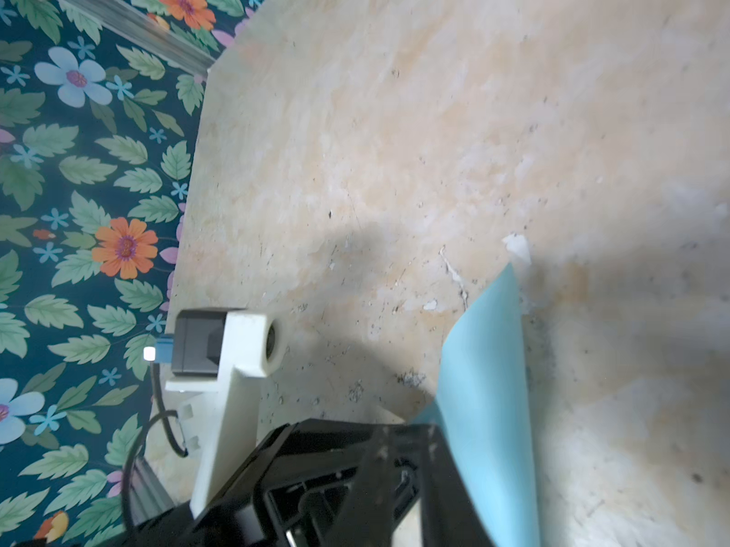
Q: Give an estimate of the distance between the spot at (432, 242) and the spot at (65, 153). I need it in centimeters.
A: ~69.6cm.
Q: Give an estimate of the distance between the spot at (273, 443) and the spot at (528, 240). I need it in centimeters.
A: ~17.8cm.
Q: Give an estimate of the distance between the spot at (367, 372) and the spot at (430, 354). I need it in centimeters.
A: ~5.8cm.
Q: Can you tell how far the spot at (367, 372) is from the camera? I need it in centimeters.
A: ~22.6cm.
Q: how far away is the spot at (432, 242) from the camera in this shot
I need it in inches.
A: ~7.8in.
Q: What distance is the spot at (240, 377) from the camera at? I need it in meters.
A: ~0.162m.
